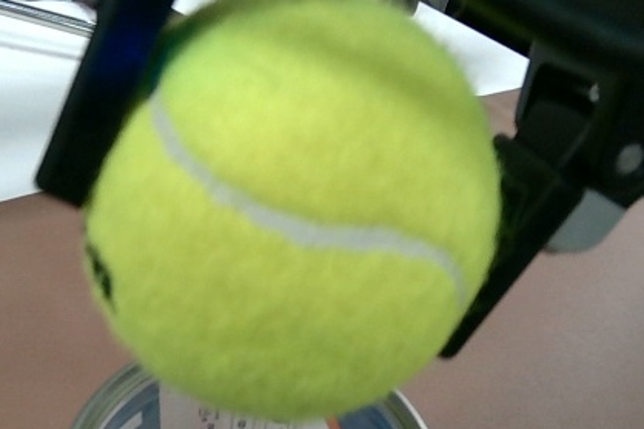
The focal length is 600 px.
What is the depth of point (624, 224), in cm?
68.4
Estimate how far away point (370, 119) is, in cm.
8.0
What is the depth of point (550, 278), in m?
0.57
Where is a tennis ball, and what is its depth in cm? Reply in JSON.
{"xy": [293, 209], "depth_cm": 8.2}
